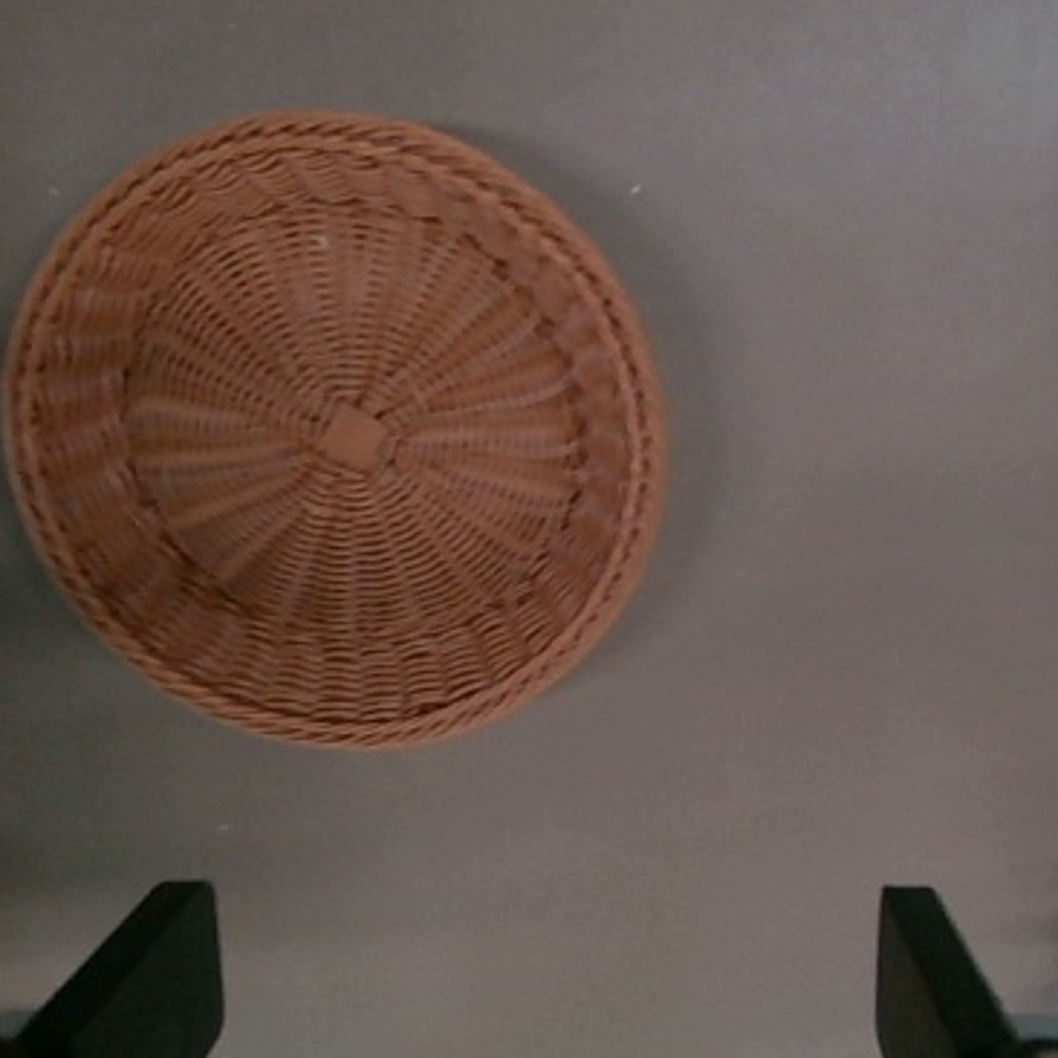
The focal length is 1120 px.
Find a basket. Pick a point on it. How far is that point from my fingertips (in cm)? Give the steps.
Where the fingertips would meet: at (557, 903), depth ~ 16.3 cm
Basket: at (333, 429), depth ~ 53.9 cm
Forward = object depth - fingertip depth = 53.9 - 16.3 = 37.6 cm
Right of the fingertips ~ -13.6 cm
Down from the fingertips ~ -10.8 cm
Straight-line distance = sqrt(forward**2 + right**2 + down**2) = sqrt(37.6**2 + (-13.6)**2 + (-10.8)**2) = 41.4 cm
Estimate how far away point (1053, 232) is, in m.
0.545
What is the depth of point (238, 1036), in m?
0.674
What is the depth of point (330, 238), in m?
0.511
